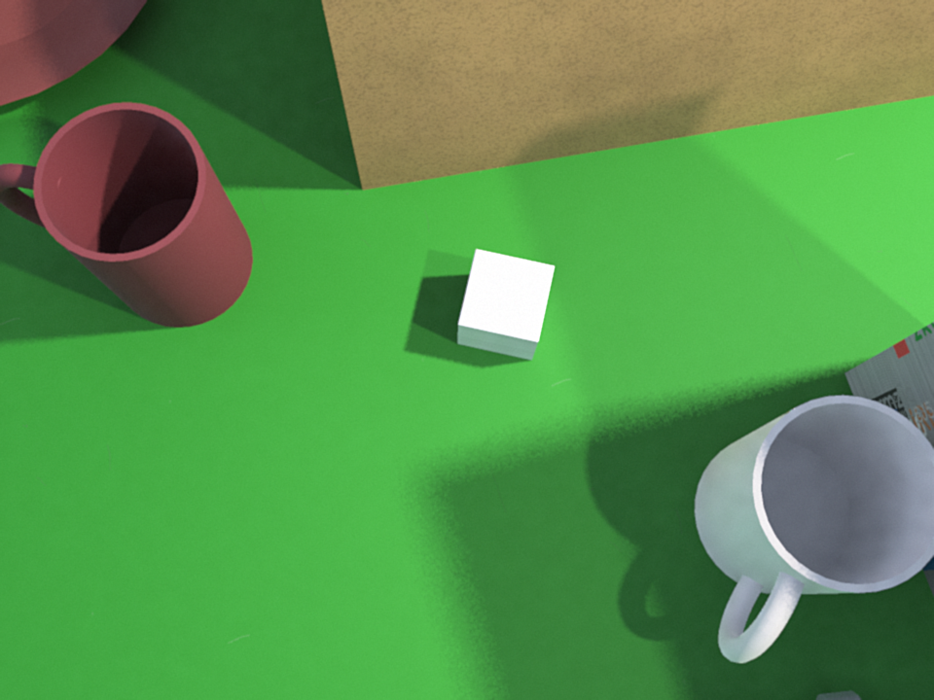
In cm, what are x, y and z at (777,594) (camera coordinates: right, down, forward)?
(11.8, 9.3, 38.3)

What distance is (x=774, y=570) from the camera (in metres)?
0.395

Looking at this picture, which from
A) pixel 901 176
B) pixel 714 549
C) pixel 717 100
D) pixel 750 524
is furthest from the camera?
pixel 901 176

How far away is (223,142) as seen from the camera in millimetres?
513

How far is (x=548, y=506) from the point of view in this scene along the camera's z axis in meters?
0.471

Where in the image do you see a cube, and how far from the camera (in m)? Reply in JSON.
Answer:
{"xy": [504, 304], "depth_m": 0.456}

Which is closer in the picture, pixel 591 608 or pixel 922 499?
pixel 922 499

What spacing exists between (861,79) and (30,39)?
417mm

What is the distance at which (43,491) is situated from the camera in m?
0.469

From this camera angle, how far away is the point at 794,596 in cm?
38.2

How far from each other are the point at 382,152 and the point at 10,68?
200mm

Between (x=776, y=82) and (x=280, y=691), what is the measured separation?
0.361m

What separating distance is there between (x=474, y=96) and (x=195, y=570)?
247mm

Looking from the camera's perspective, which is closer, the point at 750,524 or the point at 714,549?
the point at 750,524

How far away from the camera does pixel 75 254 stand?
0.398 meters

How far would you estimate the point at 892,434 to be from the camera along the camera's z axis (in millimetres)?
399

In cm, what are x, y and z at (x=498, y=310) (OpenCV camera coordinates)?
(1.4, -1.8, 45.5)

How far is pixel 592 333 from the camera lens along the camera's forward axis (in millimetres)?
491
